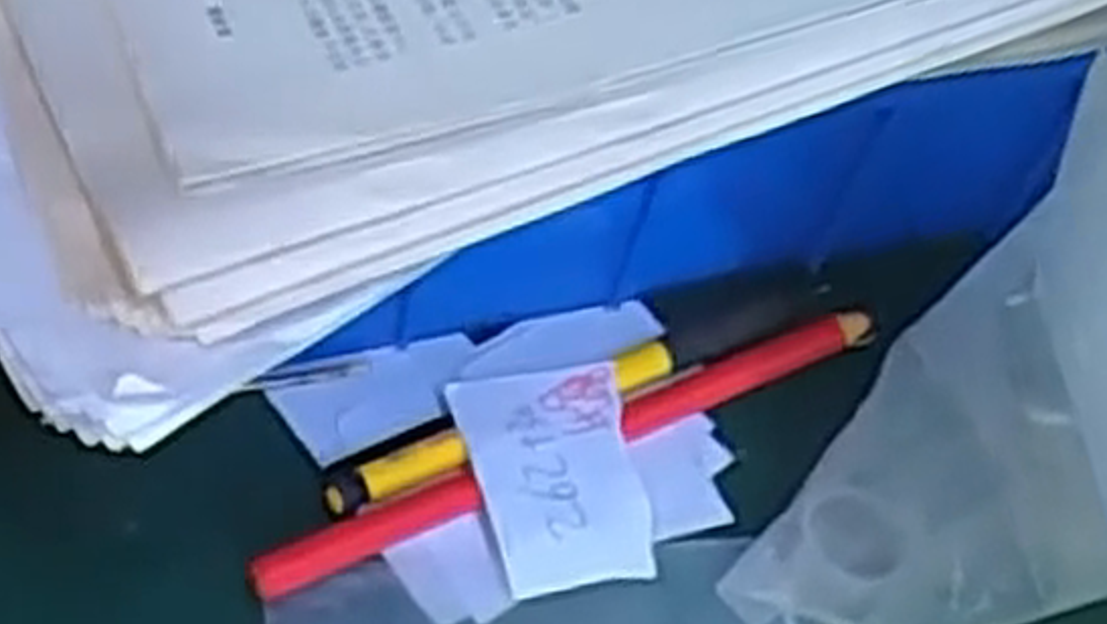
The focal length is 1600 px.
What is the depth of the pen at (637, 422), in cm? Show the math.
Edge pixels: (250, 584), (866, 313)
Physical size across the view ≈ 15.3 cm
Apparent size = √((866 − 250)² + (584 − 313)²) = 673 px
Depth = focal length × physical size ÷ apparent size = 1600 × 15.3 ÷ 673 = 36.4 cm
